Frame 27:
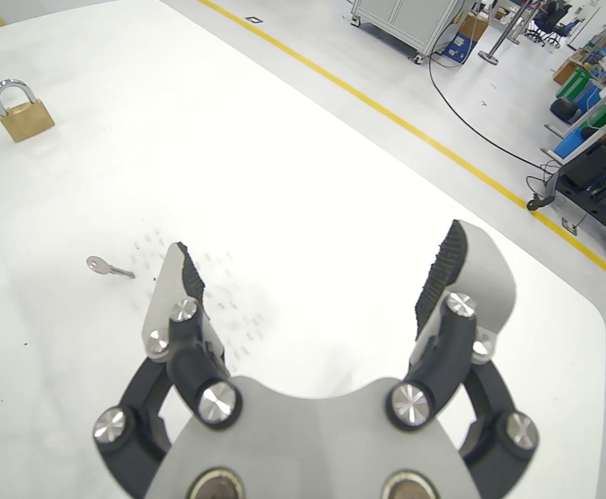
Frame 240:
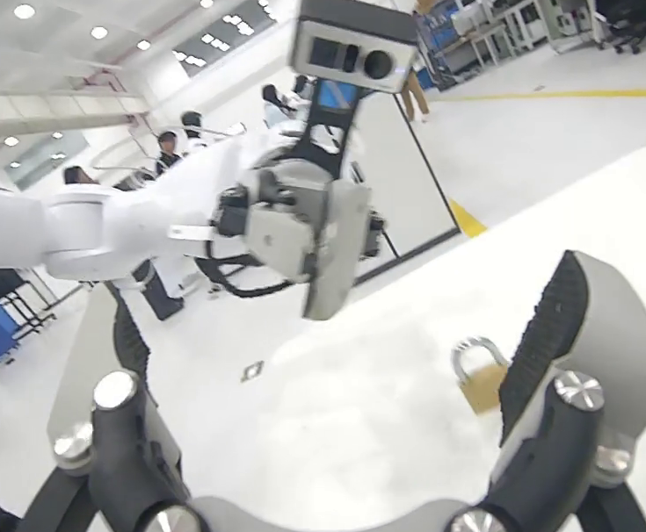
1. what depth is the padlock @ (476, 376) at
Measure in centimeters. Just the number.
32.8
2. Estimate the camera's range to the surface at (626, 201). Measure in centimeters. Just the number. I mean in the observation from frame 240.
46.0
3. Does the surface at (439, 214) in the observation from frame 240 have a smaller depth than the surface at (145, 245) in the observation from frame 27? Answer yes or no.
no
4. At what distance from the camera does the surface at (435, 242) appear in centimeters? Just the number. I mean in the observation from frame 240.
209.3
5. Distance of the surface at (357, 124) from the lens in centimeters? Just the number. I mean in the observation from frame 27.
160.7
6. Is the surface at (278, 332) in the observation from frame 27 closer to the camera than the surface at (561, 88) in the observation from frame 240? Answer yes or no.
yes
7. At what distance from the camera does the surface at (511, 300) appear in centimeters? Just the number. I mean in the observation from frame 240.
43.4
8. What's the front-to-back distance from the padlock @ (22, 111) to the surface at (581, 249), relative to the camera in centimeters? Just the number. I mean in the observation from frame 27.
132.3
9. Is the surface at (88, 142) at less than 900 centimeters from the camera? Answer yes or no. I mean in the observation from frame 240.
yes
